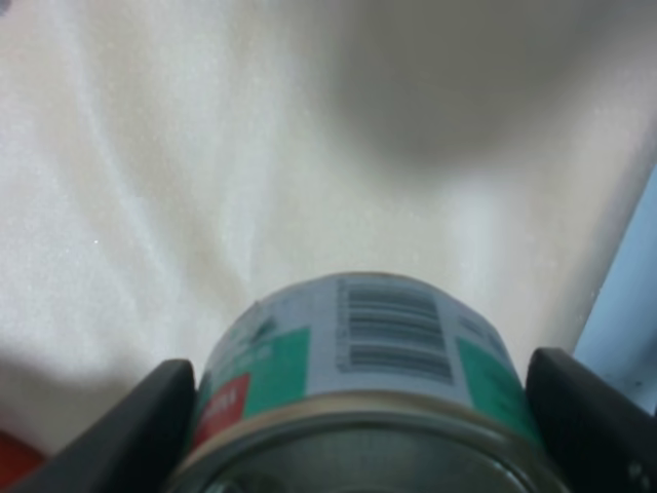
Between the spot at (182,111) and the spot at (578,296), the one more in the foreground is the spot at (182,111).
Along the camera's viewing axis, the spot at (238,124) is 0.193 m out.
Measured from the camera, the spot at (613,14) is 0.185 m away.
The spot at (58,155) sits 0.194 m from the camera.
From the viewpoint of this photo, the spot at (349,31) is 0.182 m away.
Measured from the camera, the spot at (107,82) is 0.185 m away.
